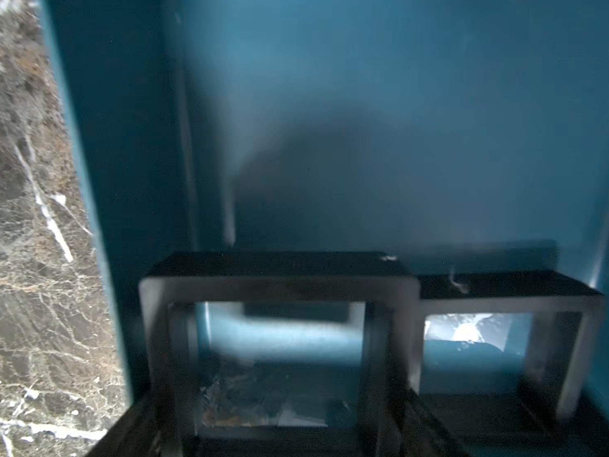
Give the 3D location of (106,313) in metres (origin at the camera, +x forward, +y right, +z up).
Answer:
(0.184, -0.143, -0.057)

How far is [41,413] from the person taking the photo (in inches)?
7.27

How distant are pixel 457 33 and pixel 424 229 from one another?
0.06 meters

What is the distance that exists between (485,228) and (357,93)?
0.07 meters

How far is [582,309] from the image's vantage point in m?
0.11

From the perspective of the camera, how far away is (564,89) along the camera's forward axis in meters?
0.10

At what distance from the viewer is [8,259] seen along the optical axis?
6.95 inches

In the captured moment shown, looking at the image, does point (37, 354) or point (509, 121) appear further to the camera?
point (37, 354)

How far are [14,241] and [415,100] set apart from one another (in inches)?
10.37

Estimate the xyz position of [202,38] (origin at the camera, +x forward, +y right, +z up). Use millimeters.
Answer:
(96, -37, 63)

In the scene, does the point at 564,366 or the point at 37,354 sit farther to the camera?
the point at 37,354

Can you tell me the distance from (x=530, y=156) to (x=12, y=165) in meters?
0.29

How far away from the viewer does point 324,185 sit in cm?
11.1

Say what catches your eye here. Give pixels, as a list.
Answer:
- black brooch box (278, 285)

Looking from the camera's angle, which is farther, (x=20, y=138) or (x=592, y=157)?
(x=20, y=138)

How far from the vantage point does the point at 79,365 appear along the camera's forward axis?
184 millimetres

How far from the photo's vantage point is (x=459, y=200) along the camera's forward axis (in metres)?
0.12

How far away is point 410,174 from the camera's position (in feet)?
0.37
